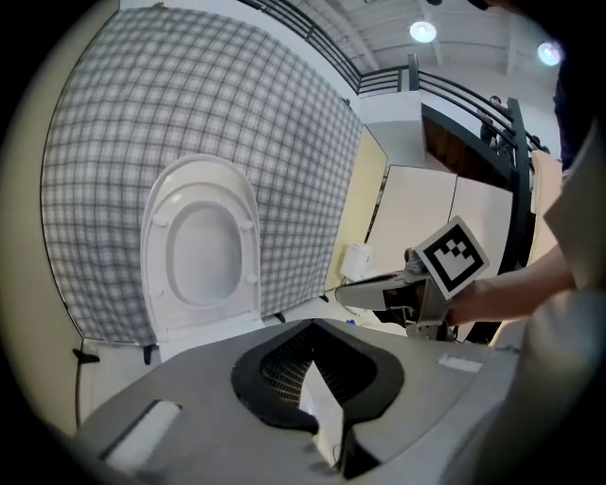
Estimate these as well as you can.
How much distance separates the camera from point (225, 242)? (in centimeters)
45.5 centimeters
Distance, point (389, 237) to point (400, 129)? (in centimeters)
168.9 centimeters
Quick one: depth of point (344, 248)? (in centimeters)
146.9 centimeters
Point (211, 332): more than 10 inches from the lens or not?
yep
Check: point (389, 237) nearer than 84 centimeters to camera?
nope
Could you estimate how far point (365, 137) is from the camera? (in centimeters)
113.8 centimeters
